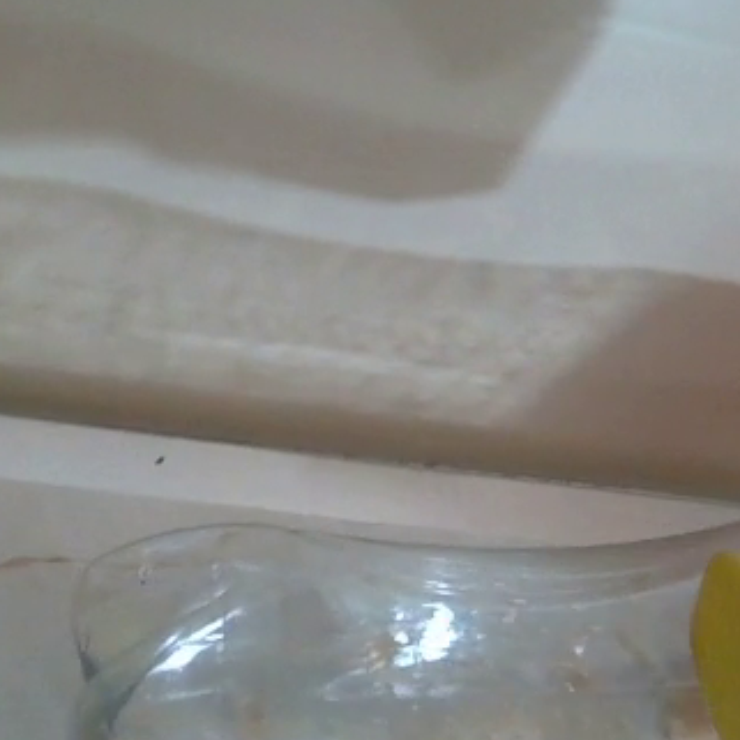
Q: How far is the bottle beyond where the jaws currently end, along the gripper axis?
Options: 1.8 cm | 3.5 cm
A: 3.5 cm
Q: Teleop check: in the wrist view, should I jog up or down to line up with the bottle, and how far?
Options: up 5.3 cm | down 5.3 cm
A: down 5.3 cm
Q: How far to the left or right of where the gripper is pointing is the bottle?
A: right 0.4 cm
